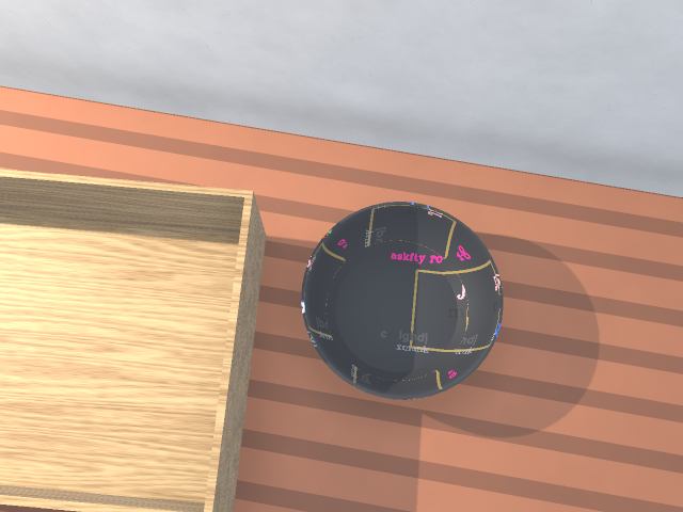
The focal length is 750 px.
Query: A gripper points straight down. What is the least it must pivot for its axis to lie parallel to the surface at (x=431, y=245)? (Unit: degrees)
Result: 39
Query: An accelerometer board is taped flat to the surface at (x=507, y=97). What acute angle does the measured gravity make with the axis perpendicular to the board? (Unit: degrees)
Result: 90
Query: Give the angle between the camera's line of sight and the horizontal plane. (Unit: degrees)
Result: 74
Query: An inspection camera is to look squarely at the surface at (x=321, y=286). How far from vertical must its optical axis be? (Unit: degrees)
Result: 56
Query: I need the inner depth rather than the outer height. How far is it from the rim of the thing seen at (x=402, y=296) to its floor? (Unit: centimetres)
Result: 4.6
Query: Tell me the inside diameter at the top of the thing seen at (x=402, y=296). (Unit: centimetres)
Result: 13.1
